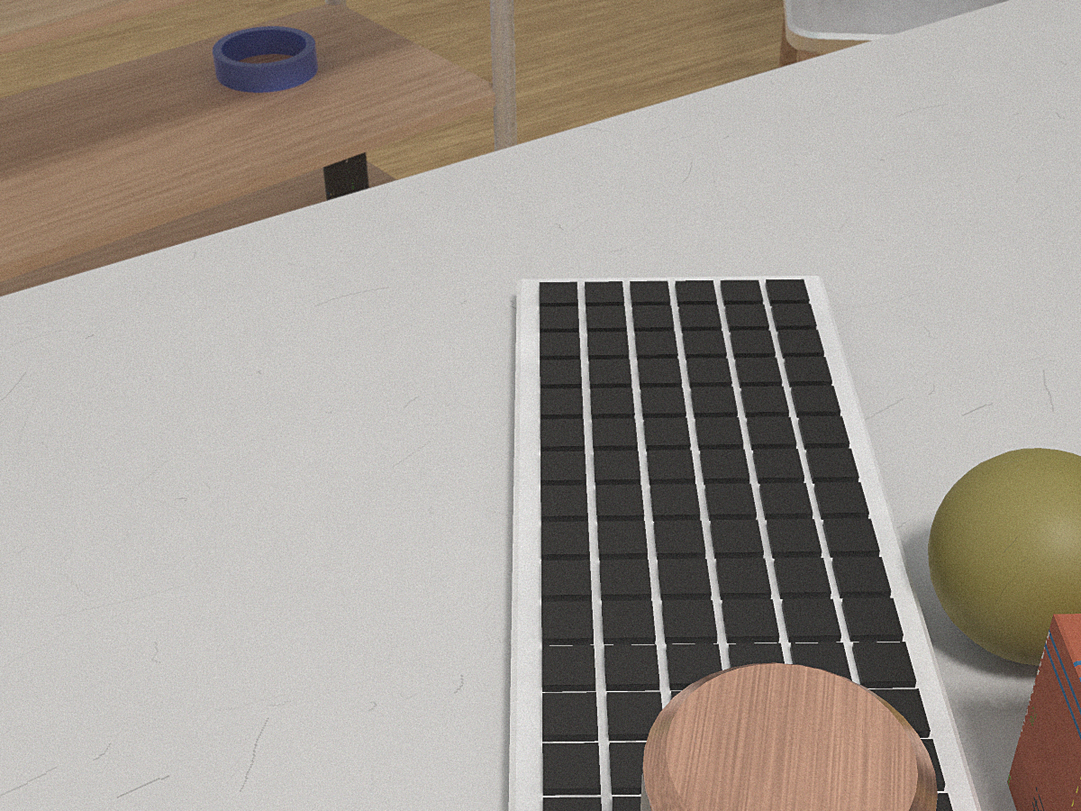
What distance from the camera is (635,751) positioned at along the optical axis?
16.33 inches

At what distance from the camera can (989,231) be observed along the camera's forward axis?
0.679 meters

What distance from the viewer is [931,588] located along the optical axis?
1.609 ft

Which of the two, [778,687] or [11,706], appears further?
[11,706]

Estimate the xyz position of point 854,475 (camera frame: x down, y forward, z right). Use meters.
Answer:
(0.024, 0.512, 0.109)

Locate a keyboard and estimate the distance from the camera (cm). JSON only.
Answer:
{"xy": [694, 524], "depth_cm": 49.2}

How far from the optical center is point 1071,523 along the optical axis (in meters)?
0.423

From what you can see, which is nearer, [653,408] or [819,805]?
[819,805]

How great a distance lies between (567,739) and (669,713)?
152 millimetres

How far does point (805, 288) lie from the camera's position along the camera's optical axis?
0.609 metres

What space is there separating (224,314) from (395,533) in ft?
0.539

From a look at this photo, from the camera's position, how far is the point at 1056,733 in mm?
384

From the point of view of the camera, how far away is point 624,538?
0.487 m

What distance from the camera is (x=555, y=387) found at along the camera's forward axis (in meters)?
0.558

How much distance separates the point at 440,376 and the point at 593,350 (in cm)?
6.4

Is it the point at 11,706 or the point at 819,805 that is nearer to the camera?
the point at 819,805

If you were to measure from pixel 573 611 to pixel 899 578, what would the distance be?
0.107 m

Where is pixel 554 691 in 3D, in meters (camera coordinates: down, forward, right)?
(0.085, 0.437, 0.004)
